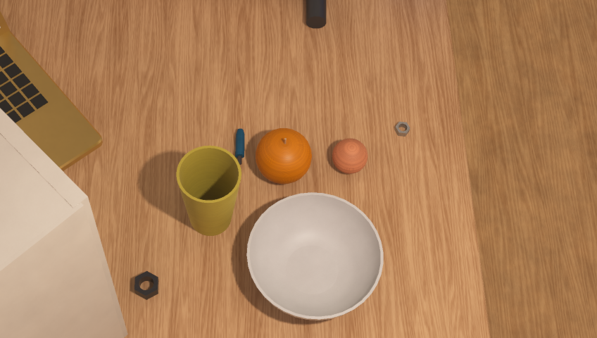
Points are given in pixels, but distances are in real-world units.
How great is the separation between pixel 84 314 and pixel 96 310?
0.02 meters

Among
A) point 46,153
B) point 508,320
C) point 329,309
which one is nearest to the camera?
point 329,309

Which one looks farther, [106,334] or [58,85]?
[58,85]

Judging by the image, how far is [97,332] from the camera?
96.3cm

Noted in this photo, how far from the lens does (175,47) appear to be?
1232mm

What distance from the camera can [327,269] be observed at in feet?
3.60

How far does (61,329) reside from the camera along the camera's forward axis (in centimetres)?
88.6

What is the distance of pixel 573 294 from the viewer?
1830mm

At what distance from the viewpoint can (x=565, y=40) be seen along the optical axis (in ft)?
6.94

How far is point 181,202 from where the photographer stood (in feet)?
3.70

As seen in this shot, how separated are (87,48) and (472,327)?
0.59 m

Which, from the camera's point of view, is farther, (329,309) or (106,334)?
(329,309)

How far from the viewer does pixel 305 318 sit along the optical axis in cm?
102.2

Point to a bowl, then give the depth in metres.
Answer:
(315,255), 1.103 metres

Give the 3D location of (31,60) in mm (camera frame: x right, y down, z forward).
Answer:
(-334, -135, 1194)

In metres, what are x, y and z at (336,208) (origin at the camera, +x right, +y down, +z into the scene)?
(0.043, 0.046, 1.099)

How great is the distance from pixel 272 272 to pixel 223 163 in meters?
0.14

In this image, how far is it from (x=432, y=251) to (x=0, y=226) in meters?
0.55
